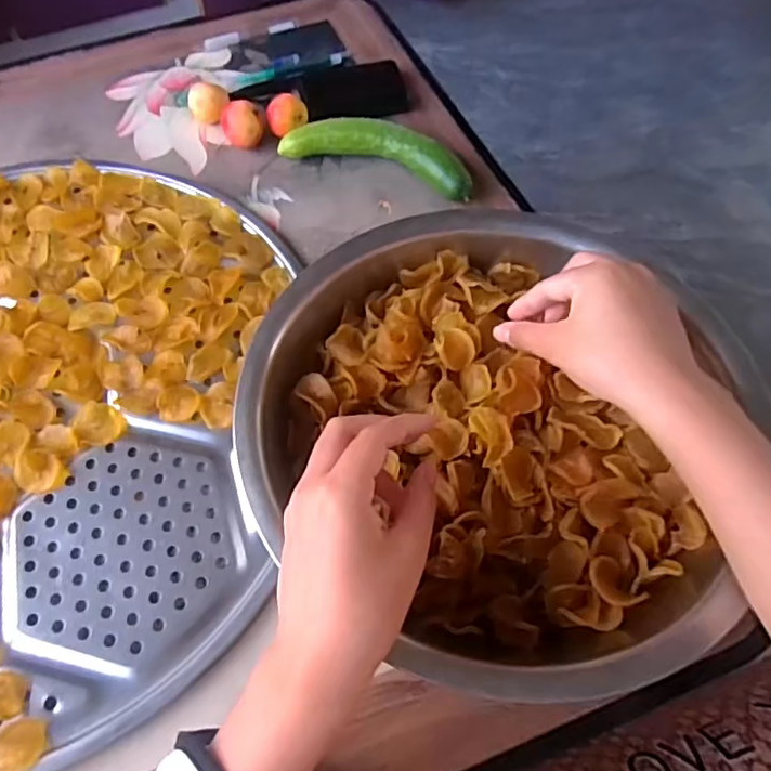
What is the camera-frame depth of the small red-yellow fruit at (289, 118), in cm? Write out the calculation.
Opposite edges: (268, 125), (305, 104)
True size parallel to the image plane ≈ 4.3 cm
Size in pixels = sqrt((305 - 268)^2 + (125 - 104)^2) = 43 px
Focal length ≈ 620 px
Distance = focal length * true size / size in pixels = 620 * 4.3 / 43 = 62.0 cm
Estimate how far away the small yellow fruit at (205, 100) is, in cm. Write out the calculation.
Opposite edges: (207, 82), (207, 125)
True size parallel to the image plane ≈ 4.4 cm
Size in pixels = 125 - 82 = 43 px
Distance = focal length * true size / size in pixels = 620 * 4.4 / 43 = 63.4 cm
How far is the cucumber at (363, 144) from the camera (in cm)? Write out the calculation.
Opposite edges: (280, 139), (473, 189)
True size parallel to the image plane ≈ 18.9 cm
Size in pixels = sqrt((473 - 280)^2 + (189 - 139)^2) = 199 px
Distance = focal length * true size / size in pixels = 620 * 18.9 / 199 = 58.9 cm
